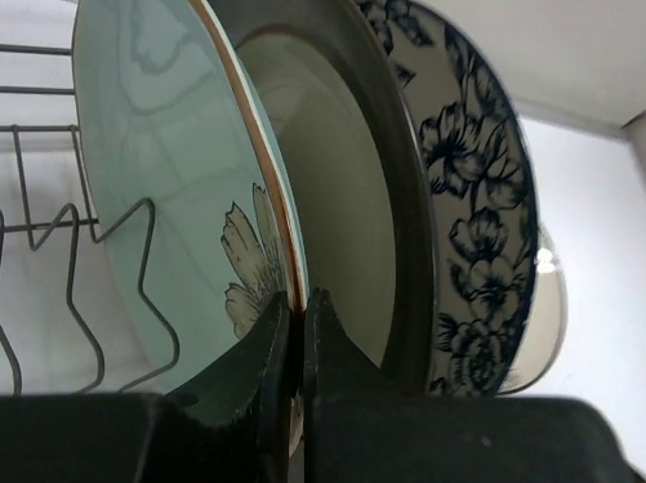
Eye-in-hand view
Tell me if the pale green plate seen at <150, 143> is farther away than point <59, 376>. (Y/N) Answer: N
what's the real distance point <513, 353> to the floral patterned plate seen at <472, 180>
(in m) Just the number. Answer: 0.067
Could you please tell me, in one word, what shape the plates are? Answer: Round
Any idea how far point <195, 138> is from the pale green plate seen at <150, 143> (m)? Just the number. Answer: 0.037
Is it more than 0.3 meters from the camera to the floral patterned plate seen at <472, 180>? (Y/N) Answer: N
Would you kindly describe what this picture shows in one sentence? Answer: A dark gripper is closed around the edge of a pale green plate with a flower design, which stands in a metal wire rack beside other plates, including one with a dark blue floral rim.
